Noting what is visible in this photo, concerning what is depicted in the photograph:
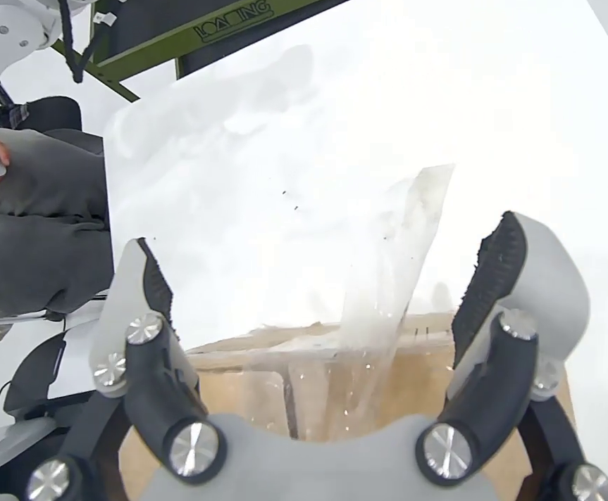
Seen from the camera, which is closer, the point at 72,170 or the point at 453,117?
the point at 453,117

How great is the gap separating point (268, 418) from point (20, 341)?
63.71 inches

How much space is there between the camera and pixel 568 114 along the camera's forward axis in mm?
271

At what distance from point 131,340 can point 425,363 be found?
0.120m

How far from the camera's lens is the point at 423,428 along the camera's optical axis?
0.209ft

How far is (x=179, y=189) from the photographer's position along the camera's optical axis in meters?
0.413

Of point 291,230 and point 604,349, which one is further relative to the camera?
point 291,230

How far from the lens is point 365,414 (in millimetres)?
158

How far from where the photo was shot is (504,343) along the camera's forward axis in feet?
0.227

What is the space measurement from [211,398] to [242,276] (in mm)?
192

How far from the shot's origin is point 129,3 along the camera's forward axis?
72.0 cm

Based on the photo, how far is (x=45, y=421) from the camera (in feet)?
2.316

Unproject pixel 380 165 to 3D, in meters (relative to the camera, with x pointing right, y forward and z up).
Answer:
(0.074, 0.331, 0.088)

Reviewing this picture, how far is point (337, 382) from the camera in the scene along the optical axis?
6.50 inches

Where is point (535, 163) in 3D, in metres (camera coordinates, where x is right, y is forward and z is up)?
(0.210, 0.279, 0.079)

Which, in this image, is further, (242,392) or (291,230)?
(291,230)

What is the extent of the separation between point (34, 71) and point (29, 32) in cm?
171.2

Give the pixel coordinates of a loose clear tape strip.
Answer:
[397, 257]
